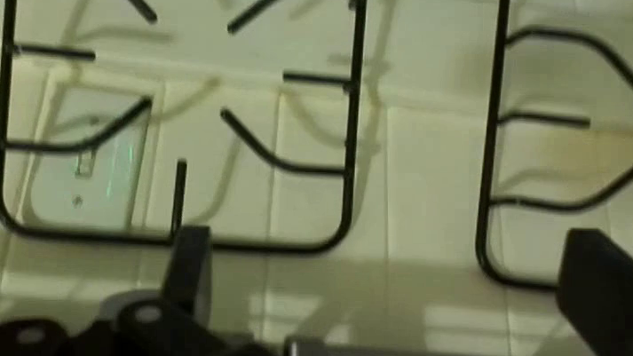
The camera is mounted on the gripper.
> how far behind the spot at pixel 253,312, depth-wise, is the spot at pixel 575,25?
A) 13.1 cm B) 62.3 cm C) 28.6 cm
A)
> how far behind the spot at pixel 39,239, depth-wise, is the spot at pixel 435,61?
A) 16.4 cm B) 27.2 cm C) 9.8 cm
C)
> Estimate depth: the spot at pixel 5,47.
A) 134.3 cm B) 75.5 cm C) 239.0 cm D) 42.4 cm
D)
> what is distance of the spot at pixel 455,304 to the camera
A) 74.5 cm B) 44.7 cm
B)
